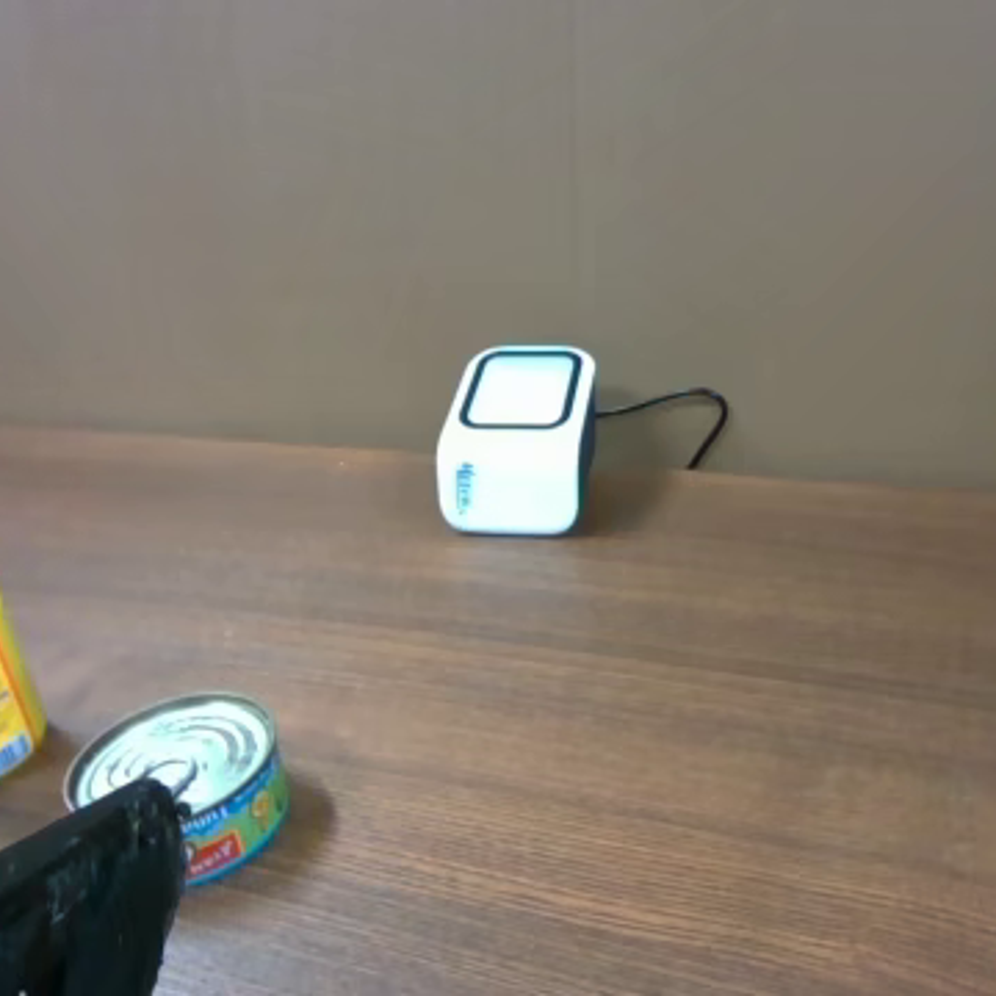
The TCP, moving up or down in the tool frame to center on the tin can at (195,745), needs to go 0.157 m down.
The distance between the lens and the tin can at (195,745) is 0.340 m.
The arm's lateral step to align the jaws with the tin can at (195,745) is 0.161 m to the left.
